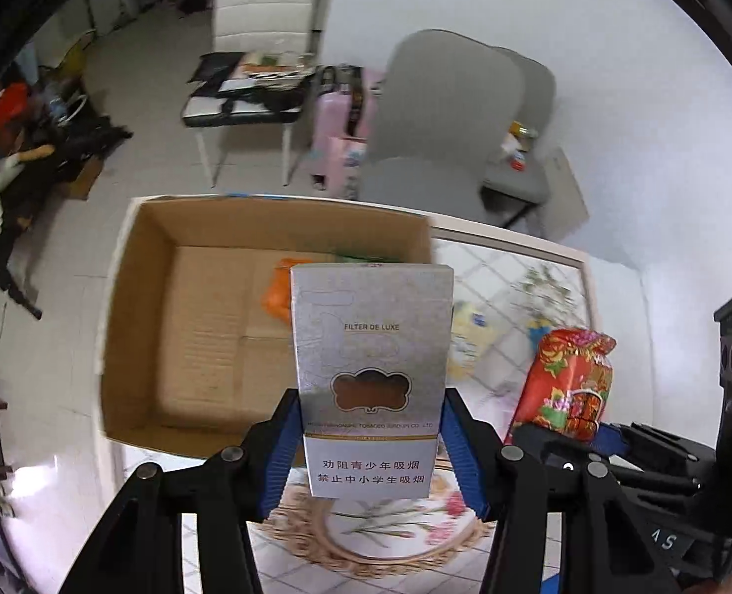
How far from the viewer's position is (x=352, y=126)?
932mm

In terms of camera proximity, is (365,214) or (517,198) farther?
(517,198)

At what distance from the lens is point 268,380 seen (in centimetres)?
34.1

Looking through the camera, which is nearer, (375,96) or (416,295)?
(416,295)

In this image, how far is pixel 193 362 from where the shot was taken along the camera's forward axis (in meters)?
0.325

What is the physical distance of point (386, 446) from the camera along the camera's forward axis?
111 mm

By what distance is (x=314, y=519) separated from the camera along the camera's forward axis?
0.306 m

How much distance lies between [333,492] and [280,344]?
0.850 feet

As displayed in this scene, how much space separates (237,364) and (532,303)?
1.540 feet

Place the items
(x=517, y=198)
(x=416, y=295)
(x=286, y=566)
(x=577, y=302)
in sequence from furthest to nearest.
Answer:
(x=517, y=198), (x=577, y=302), (x=286, y=566), (x=416, y=295)

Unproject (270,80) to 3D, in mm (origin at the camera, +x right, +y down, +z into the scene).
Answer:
(-342, -786, 852)

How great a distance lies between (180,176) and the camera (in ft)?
3.822

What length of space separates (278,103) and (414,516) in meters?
1.121

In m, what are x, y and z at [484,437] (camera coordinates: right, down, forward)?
(0.037, 0.044, 0.083)

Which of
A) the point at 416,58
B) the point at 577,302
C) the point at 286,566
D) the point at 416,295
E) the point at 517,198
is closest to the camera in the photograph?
the point at 416,295

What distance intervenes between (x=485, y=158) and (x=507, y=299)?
588mm

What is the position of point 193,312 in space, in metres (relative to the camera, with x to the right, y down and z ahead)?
(-0.220, 0.017, 0.342)

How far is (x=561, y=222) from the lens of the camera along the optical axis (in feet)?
3.191

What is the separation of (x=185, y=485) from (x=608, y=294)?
2.569 ft

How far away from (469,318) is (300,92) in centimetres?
93.0

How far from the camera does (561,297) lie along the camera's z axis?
49.4 cm

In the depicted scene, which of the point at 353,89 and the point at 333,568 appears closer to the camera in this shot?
the point at 333,568

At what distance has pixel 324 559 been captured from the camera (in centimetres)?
28.7
